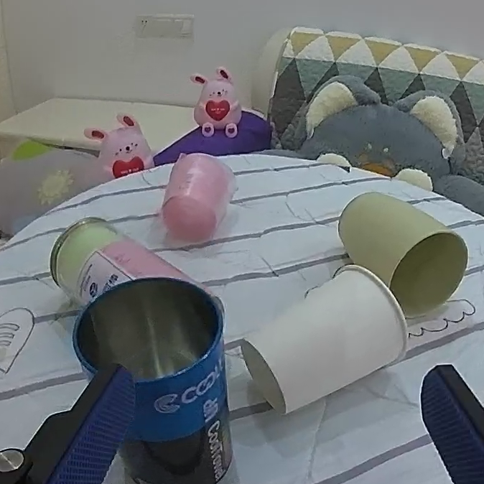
If this photo were mirrored horizontally, would the pink cup near (198, 193) appear to the left or right of the white paper cup near (346, 329)? right
If the white paper cup near (346, 329) is struck on the side facing toward the pink cup near (198, 193), which way does it get knocked from the camera's view, left or right? right
If the camera faces along -z, as in OpenGL, which would have the larger z coordinate, the pink cup near (198, 193) or the white paper cup near (346, 329)? the white paper cup
If an editor dragged the two together until they overlapped, respecting occlusion by depth, which of the pink cup near (198, 193) or the white paper cup near (346, 329) would stay fully visible? the white paper cup
